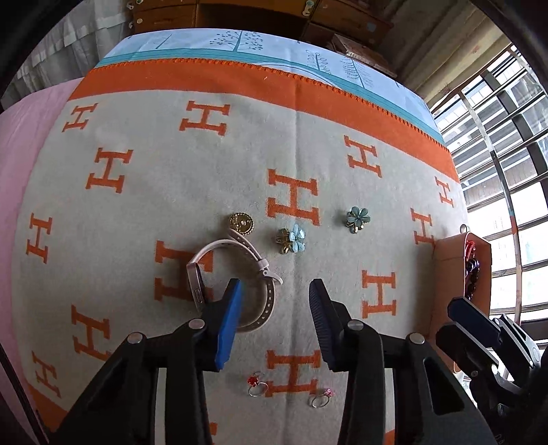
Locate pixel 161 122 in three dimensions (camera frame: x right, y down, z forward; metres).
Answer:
(-0.108, -0.107, 0.164)

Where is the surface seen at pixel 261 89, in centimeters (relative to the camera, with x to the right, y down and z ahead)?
(-1.2, -16.3, 20.0)

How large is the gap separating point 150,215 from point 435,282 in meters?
0.31

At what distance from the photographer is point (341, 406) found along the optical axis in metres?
0.14

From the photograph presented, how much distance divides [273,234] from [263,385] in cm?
12.3

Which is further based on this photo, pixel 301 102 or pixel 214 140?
pixel 301 102

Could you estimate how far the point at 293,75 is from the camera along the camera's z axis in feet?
0.72

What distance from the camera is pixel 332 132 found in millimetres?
207

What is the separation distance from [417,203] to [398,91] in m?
0.27

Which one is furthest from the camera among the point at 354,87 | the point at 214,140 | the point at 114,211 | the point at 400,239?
the point at 354,87

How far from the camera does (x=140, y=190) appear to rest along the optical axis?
0.480ft

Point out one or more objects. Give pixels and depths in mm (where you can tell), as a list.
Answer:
- gold brooch (241, 223): 157 mm
- grey blanket (171, 192): 153 mm
- pink-stoned ring (322, 398)
- pale pink watch (236, 270): 152 mm
- pink tray (452, 260): 175 mm
- red-stoned ring (255, 383)

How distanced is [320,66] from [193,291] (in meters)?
0.34

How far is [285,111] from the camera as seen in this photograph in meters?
0.20

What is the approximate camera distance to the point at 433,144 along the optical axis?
271 mm

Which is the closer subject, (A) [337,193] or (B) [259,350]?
(B) [259,350]

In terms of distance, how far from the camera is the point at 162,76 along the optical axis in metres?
0.18

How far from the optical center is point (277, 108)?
0.20m
